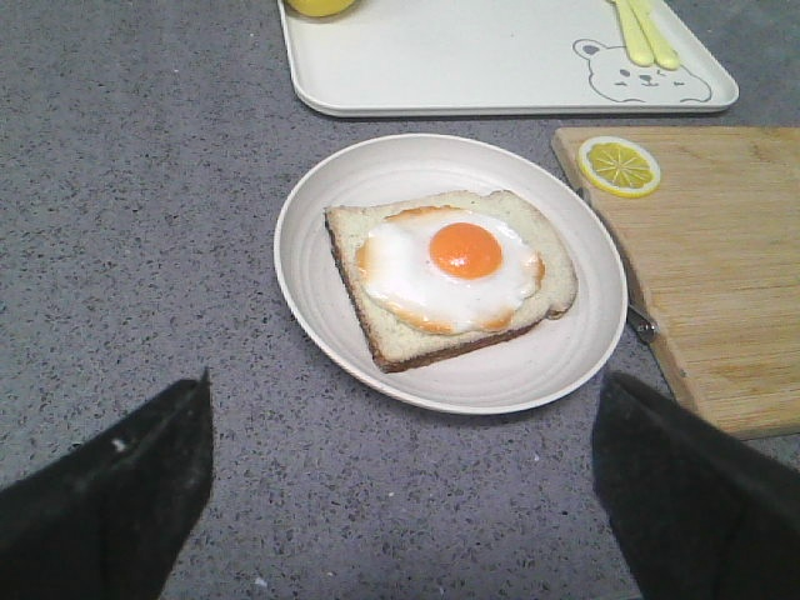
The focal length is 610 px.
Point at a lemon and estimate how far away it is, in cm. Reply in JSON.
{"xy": [615, 163], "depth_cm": 42.9}
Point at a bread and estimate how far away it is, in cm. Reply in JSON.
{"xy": [401, 346], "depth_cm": 30.8}
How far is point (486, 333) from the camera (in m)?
0.32
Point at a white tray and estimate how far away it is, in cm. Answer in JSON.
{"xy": [388, 56], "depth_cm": 49.6}
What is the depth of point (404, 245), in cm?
33.7
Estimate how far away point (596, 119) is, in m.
0.49
